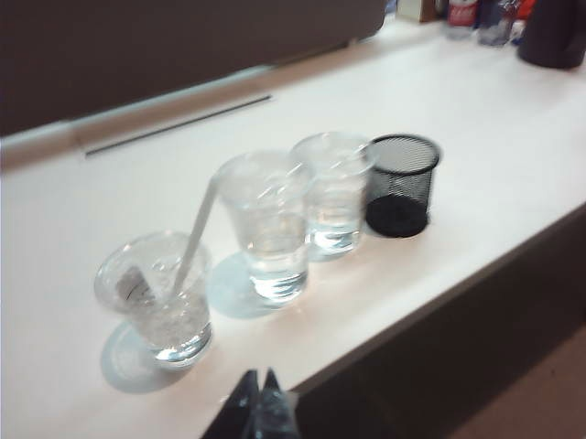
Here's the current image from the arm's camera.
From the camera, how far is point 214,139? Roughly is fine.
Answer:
about 76 cm
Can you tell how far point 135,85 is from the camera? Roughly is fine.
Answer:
about 85 cm
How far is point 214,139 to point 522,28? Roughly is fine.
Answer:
about 82 cm
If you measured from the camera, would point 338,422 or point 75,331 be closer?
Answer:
point 75,331
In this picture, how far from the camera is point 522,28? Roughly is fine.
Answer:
about 102 cm
